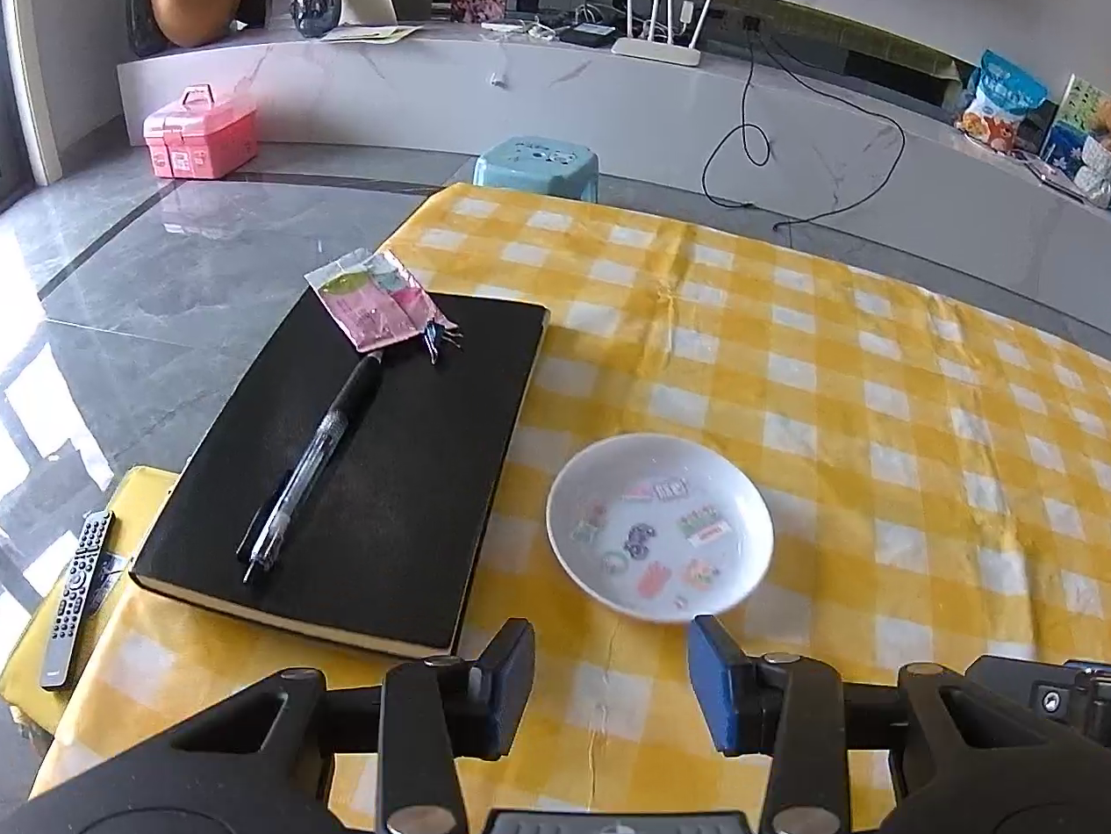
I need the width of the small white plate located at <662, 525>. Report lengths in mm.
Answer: 97
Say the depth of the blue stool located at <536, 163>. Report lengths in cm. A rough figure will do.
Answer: 110
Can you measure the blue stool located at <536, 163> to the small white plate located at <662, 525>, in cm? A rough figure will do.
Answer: 103
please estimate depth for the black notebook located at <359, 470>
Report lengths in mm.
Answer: 256
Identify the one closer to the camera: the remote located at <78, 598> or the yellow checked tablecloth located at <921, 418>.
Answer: yellow checked tablecloth
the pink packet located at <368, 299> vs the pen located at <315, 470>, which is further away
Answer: pink packet
